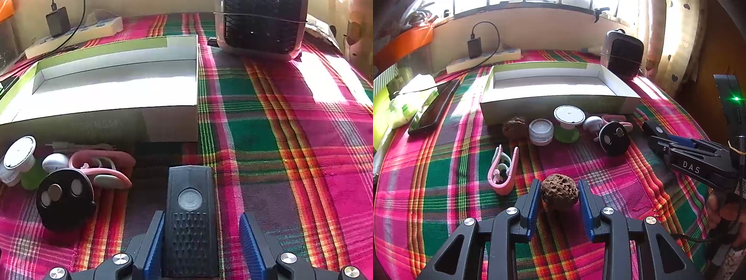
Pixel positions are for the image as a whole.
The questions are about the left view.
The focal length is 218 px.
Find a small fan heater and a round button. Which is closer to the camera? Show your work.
Small fan heater: at (262, 13), depth ~ 21.0 cm
Round button: at (190, 199), depth ~ 11.5 cm
Comparison: 11.5 < 21.0
Closer to the camera: round button
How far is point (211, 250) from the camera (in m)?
0.099
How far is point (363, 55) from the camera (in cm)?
30.0
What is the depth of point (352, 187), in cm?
14.0
